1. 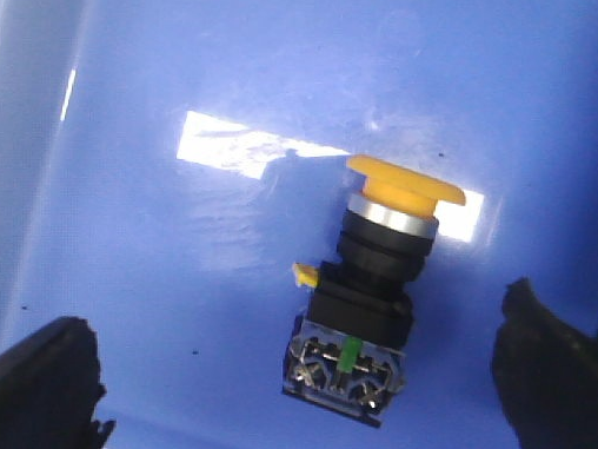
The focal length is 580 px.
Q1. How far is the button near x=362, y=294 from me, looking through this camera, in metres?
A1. Around 0.175 metres.

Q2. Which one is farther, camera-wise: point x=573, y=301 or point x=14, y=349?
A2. Point x=573, y=301.

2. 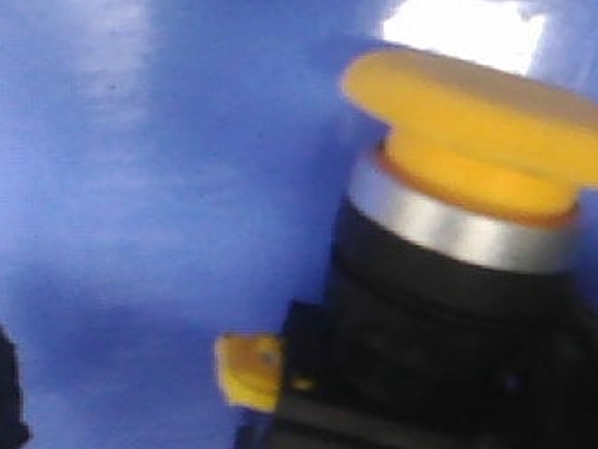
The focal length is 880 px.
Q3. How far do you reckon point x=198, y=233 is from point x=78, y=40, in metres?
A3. Around 0.033 metres.

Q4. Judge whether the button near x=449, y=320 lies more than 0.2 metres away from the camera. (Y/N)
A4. N.

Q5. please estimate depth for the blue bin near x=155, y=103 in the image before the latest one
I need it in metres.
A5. Around 0.204 metres.

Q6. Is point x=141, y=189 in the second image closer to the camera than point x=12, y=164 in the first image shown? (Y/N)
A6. Y.

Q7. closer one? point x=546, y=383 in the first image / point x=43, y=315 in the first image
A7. Point x=546, y=383 in the first image.

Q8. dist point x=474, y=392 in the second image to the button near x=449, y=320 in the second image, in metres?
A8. Around 0.010 metres.

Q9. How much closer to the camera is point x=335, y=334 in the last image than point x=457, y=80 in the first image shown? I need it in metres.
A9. 0.087 metres.

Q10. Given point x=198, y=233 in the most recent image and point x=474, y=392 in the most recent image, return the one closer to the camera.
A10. Point x=474, y=392 in the most recent image.

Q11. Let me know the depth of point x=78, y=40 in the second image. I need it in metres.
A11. Around 0.124 metres.

